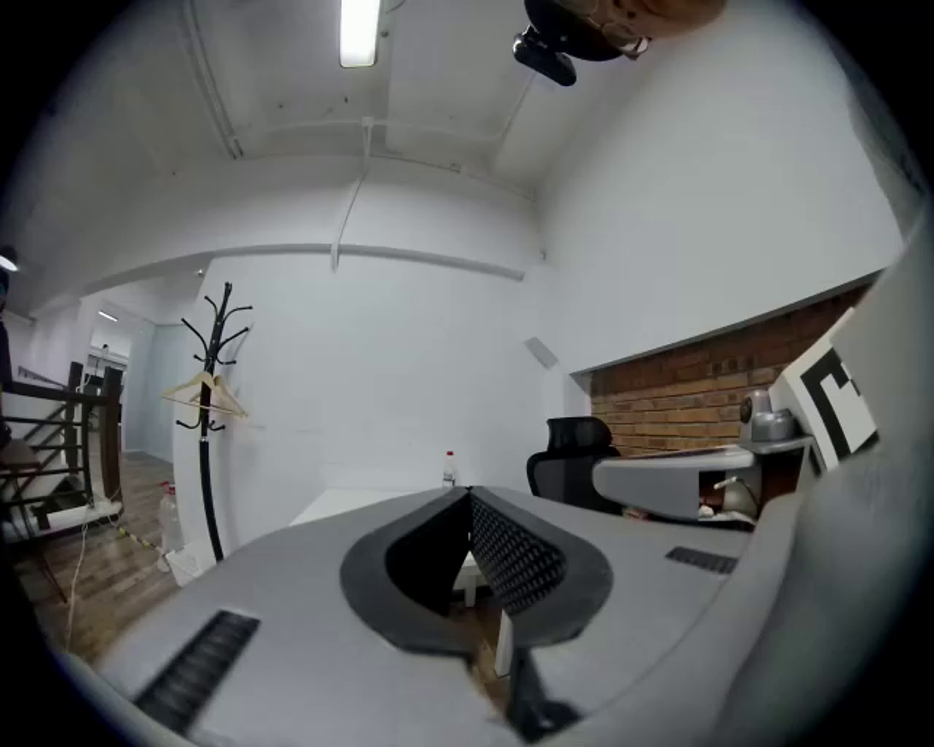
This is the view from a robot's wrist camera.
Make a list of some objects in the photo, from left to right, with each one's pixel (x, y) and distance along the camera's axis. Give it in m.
large clear plastic bottle: [450, 476]; 1.030 m
black office chair: [562, 473]; 0.854 m

